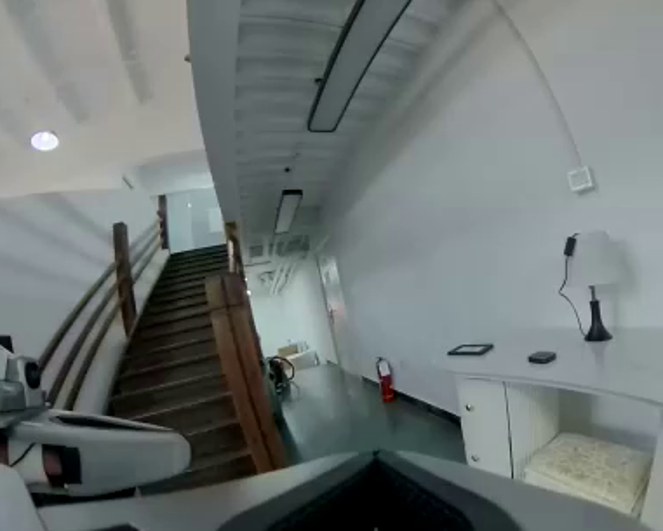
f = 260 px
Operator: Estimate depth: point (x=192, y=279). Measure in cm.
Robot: 381.0 centimetres
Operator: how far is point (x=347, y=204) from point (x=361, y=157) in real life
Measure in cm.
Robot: 59.9 centimetres
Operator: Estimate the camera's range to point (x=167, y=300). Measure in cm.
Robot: 341.6 centimetres
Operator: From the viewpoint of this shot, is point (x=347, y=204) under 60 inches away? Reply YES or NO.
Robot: NO
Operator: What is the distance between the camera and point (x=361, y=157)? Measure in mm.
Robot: 2613 millimetres
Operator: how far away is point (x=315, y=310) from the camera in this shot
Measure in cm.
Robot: 456.4 centimetres
